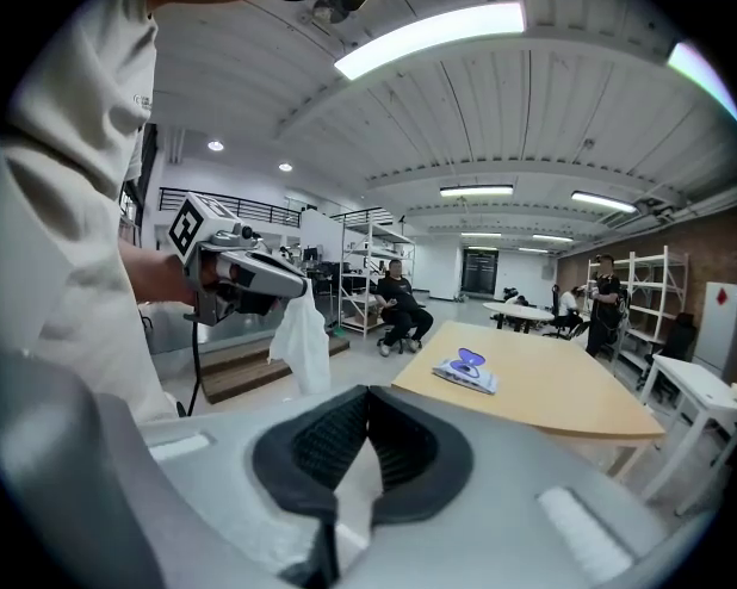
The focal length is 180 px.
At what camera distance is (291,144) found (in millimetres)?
2110

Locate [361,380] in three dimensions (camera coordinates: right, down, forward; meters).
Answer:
(-0.070, 0.930, 1.819)

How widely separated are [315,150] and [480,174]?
101.24 inches

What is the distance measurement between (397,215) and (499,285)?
4669mm

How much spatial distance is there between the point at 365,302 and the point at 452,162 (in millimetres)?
2720

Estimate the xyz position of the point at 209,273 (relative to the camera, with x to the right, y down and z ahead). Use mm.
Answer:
(-189, -25, 172)

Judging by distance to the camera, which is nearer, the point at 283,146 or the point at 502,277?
the point at 283,146

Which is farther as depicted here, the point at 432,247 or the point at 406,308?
the point at 432,247

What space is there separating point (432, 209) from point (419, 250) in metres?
2.38

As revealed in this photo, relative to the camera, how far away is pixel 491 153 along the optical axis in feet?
6.22

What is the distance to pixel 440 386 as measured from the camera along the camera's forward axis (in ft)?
1.76

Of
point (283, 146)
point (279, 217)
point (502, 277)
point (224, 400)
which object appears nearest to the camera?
point (224, 400)

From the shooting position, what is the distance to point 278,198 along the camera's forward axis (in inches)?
299.54

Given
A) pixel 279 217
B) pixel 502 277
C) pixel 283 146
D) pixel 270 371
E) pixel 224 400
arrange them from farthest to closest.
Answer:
pixel 279 217 > pixel 502 277 > pixel 283 146 > pixel 270 371 > pixel 224 400

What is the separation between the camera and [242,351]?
1.79 metres

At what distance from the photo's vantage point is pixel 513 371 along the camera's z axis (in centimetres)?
59.0

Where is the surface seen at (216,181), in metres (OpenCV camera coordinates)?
(-5.872, -4.380, 5.039)

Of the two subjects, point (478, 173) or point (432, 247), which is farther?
point (432, 247)

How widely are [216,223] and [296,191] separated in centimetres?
1035.7

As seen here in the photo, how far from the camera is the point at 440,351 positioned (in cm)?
82.0

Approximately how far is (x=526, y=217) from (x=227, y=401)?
22.595ft

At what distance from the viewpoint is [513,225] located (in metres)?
4.64

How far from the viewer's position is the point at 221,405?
115.5 cm
